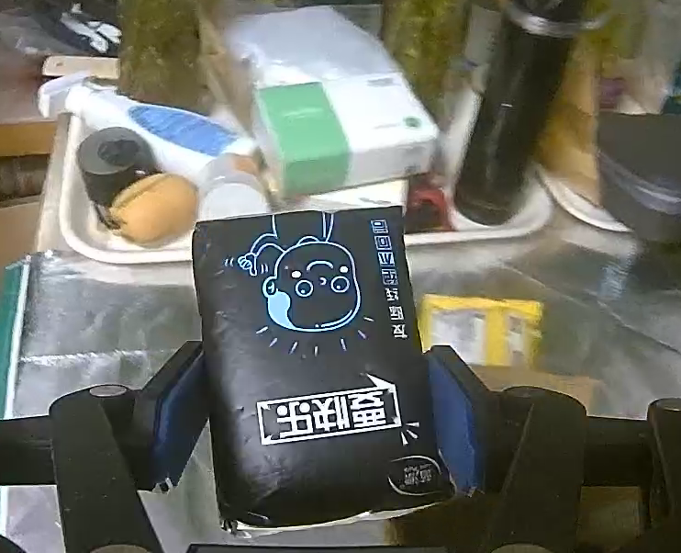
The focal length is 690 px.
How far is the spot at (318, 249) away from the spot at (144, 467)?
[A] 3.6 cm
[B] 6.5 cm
B
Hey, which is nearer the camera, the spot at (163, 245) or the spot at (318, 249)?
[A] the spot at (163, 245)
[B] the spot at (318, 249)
B
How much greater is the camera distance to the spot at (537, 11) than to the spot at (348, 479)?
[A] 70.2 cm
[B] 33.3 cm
B
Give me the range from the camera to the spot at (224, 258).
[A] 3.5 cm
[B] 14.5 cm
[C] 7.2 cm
B
